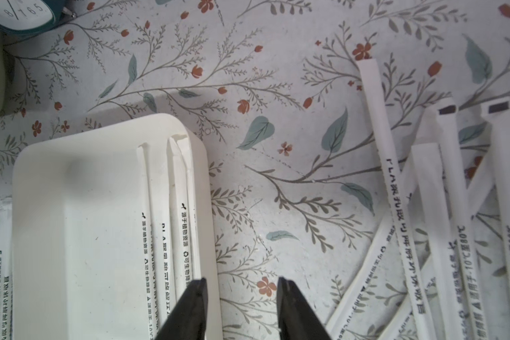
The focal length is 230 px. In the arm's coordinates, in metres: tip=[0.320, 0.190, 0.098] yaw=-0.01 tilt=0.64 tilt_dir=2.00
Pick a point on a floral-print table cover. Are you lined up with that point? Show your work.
Floral-print table cover: pixel (270, 74)
Going straight down, the gripper lands at: (275, 247)
Offset right in the image ≈ -0.002 m
Offset up in the image ≈ 0.133 m
Image right, in the arm's axes = (cos(yaw), sin(yaw)) = (cos(-0.01), sin(-0.01)) = (1.000, -0.010)
Image up, in the arm's axes = (-sin(yaw), cos(yaw)) = (0.010, 1.000)
Move = offset right * image right + offset up * image up = -0.002 * (1.000, -0.010) + 0.133 * (0.010, 1.000) = (-0.001, 0.133) m
New position = tip + move = (0.320, 0.190) + (-0.001, 0.133) = (0.319, 0.323) m
Distance to move = sqrt((-0.001)^2 + 0.133^2) = 0.133 m
Lined up (within 0.02 m)? 0.133 >= 0.02, so no
